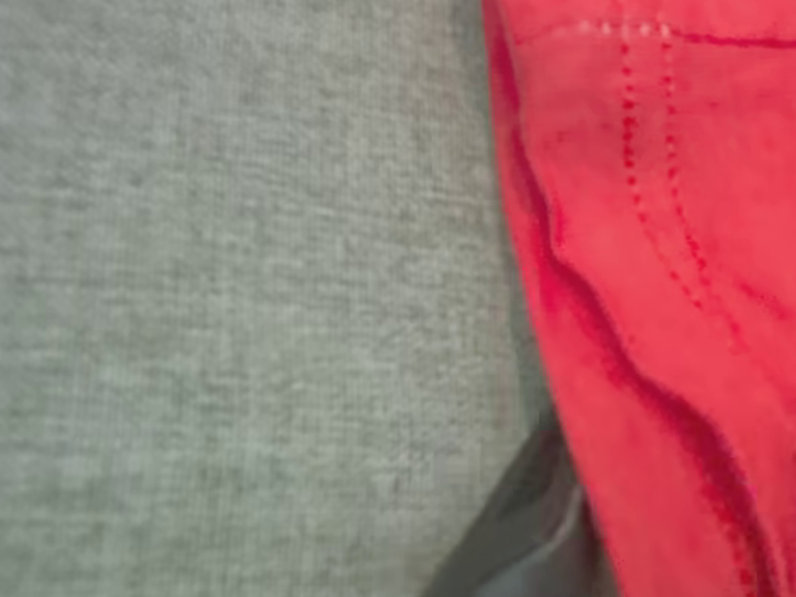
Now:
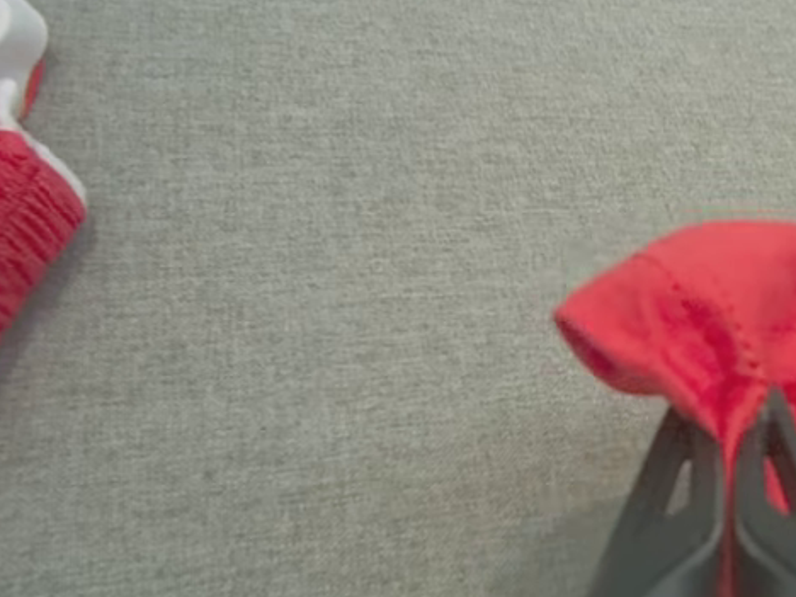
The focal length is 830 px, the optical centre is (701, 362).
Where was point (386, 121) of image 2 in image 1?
out of view
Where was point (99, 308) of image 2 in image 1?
out of view
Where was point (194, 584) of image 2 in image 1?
out of view
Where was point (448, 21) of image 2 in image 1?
out of view
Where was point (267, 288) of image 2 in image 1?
out of view
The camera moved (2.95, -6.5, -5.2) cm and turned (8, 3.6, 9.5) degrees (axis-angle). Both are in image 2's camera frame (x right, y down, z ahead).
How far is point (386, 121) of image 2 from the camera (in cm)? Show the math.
Same point in image 1: out of view, so can't triangulate
Depth by eye ≈ 21.8 cm
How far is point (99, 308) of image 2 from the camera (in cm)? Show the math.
Same point in image 1: out of view, so can't triangulate
Depth by eye ≈ 16.9 cm
